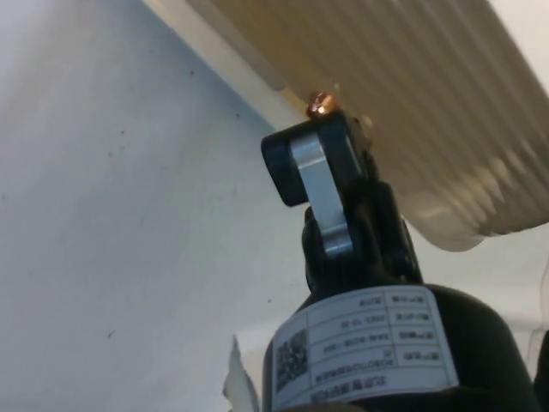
Q: Is distance camera to point (98, 119) smaller than 250 millimetres? Reply YES or NO.
A: NO
Q: Of point (113, 319) and point (15, 91), which is a longer way from the camera?
A: point (113, 319)
Q: Depth-wise, which is further back, point (141, 162) or point (75, 356)?
A: point (75, 356)
Q: How far away from the viewer does point (48, 73) sit? Report lengths in millimetres.
A: 457 millimetres
